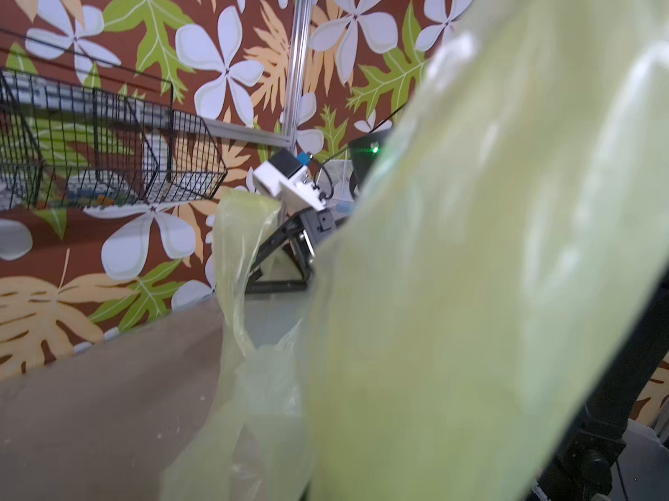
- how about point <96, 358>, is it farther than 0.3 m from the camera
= yep
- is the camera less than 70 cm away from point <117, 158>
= yep
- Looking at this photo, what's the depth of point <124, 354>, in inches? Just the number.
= 20.7
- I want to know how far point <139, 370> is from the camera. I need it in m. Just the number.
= 0.497
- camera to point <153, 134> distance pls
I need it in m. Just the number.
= 0.534
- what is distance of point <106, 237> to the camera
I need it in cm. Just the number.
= 52.6
